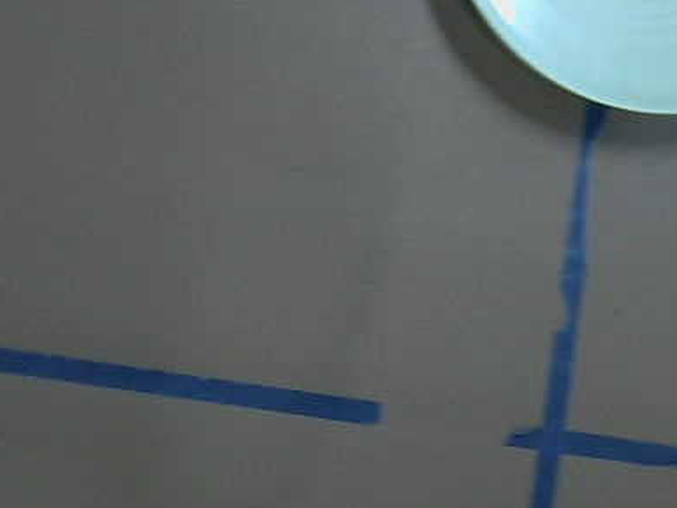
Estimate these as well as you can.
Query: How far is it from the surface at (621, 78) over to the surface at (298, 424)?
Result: I get 201 mm.
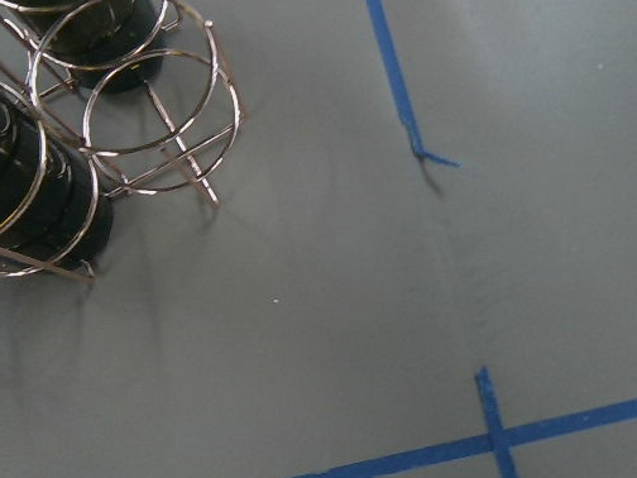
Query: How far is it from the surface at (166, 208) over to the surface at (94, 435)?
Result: I get 141 mm.
